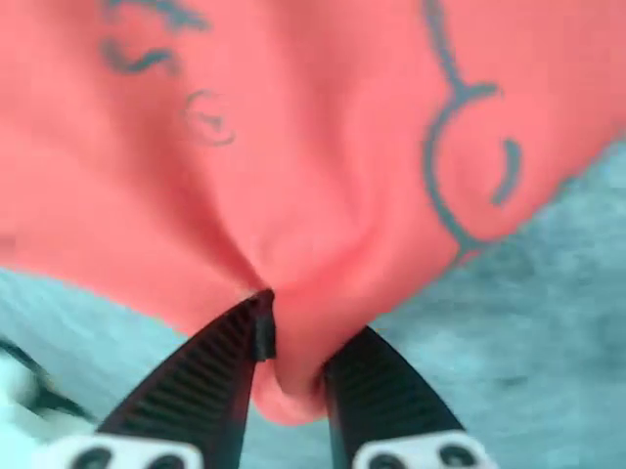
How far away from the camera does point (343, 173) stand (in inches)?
4.08

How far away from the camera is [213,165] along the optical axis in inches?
4.45

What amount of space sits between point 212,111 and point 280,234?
3.5 cm

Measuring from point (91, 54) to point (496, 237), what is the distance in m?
0.10

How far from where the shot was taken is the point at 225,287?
13.1cm

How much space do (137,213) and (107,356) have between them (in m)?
0.10

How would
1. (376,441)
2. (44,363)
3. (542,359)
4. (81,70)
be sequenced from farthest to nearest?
1. (44,363)
2. (542,359)
3. (81,70)
4. (376,441)

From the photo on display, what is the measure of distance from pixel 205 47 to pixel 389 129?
0.143 feet

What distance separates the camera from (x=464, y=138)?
0.09 metres

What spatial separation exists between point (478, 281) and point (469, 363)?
0.03 m

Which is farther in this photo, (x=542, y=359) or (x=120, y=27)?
(x=542, y=359)

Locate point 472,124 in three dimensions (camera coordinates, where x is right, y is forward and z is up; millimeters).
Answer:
(31, 91, 23)

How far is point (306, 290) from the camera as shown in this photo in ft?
0.40

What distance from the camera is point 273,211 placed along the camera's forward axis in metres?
0.11

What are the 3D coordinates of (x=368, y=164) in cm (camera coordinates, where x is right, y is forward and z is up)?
(1.0, 10.1, 1.6)

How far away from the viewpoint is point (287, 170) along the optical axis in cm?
10.6

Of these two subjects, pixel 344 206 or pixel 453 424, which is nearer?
pixel 453 424

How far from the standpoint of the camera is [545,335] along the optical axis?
0.392 ft

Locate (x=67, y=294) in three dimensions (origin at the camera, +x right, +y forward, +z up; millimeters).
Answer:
(-99, 172, -23)

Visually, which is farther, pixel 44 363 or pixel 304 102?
pixel 44 363

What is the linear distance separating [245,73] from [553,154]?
0.217ft

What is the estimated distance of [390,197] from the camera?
102 mm

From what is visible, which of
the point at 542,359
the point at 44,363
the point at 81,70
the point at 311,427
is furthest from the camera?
the point at 44,363
